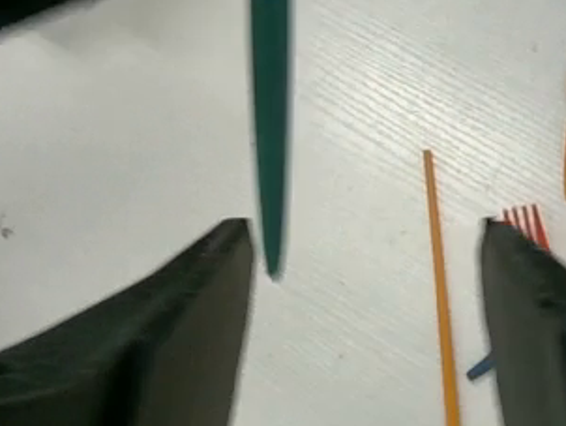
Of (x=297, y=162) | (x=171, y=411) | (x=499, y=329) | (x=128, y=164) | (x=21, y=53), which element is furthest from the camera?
(x=21, y=53)

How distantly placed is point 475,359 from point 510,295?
0.910ft

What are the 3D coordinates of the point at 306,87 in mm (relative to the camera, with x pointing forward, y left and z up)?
(448, -14, 77)

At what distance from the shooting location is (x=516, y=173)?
39.6cm

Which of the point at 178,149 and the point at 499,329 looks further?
the point at 178,149

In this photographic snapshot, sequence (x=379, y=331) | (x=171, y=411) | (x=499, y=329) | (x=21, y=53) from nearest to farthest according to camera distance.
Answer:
(x=171, y=411), (x=499, y=329), (x=379, y=331), (x=21, y=53)

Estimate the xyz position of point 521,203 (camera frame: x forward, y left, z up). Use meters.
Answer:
(0.391, -0.129, 0.005)

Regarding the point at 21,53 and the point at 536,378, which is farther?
the point at 21,53

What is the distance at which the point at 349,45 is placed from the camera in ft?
1.459

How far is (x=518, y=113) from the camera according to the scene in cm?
40.3

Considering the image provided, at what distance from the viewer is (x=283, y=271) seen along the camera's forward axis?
0.426 meters

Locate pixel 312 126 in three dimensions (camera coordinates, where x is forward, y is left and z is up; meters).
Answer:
(0.441, -0.018, 0.052)

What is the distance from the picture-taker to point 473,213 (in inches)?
15.71

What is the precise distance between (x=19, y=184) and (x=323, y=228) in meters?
0.207

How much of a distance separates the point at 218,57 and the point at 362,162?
12.1 cm

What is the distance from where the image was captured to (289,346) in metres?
0.416

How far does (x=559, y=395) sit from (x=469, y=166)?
1.074 feet

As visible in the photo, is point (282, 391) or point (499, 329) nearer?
point (499, 329)

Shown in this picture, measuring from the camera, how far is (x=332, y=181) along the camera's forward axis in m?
0.429

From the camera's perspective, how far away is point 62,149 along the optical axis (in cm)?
49.2

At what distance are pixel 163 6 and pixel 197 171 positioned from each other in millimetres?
122

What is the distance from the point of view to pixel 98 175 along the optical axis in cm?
47.9
